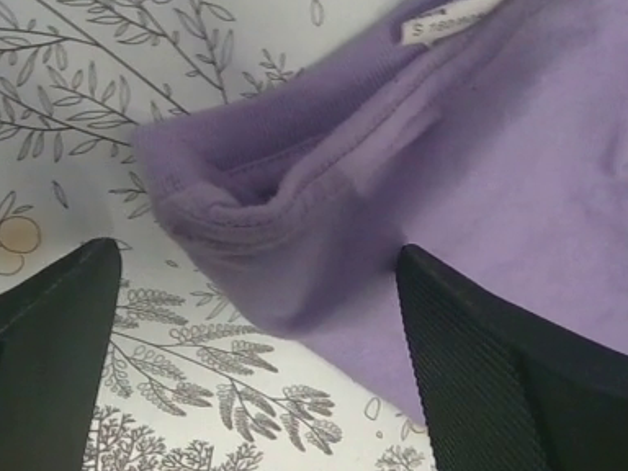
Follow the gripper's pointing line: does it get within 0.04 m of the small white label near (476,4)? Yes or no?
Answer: No.
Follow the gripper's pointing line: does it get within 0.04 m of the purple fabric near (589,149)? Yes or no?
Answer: No.
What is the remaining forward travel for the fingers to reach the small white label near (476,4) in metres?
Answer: 0.044
